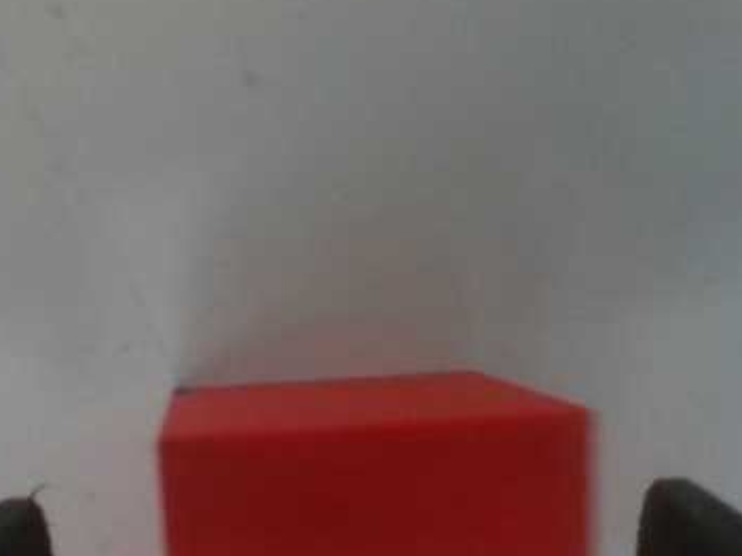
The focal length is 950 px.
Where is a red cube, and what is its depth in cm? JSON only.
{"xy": [379, 495], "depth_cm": 11.7}
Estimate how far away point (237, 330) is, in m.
0.158
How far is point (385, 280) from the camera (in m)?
0.160
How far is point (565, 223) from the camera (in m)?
0.162
